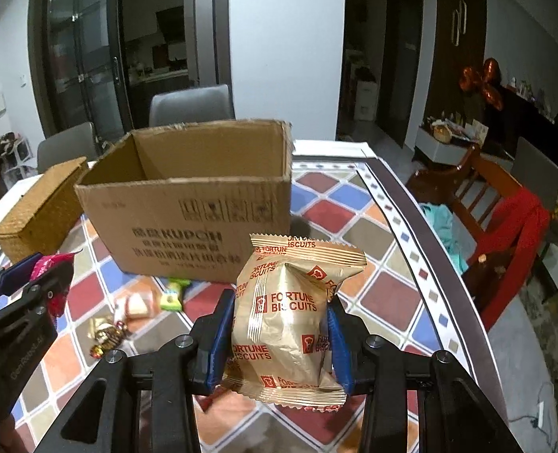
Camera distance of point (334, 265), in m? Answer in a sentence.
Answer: Seen from the camera, point (334, 265) lies at a depth of 0.101 m.
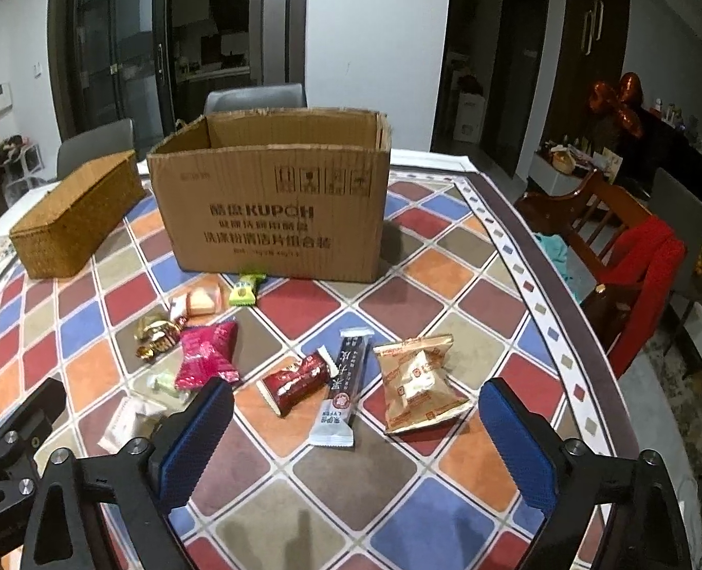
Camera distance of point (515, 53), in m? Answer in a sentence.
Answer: Seen from the camera, point (515, 53) lies at a depth of 2.142 m.
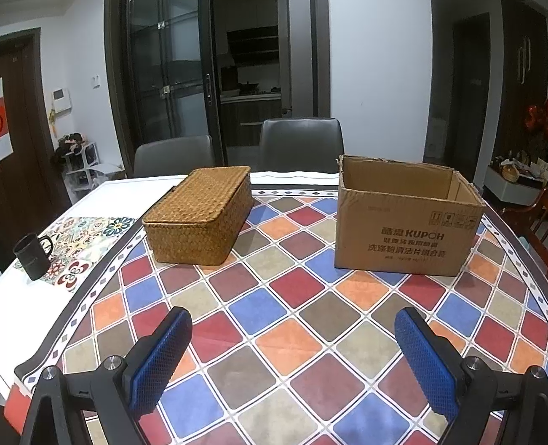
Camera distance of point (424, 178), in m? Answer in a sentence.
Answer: Seen from the camera, point (424, 178) lies at a depth of 0.434 m.
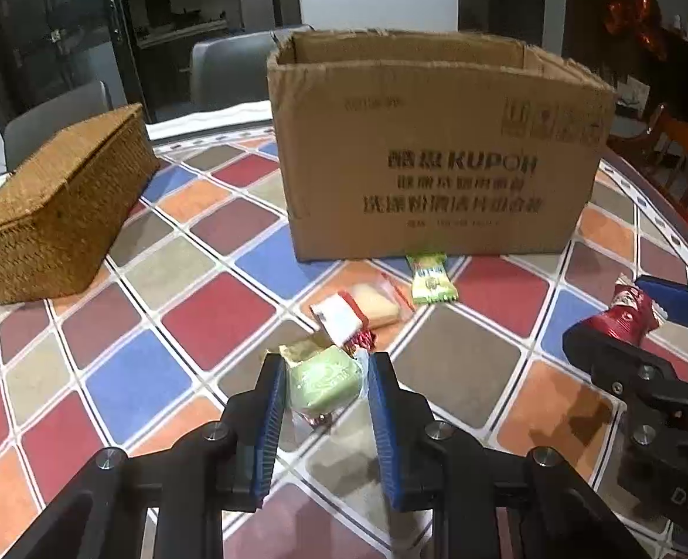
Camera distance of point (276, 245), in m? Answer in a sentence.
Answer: Seen from the camera, point (276, 245) lies at a depth of 0.295 m.
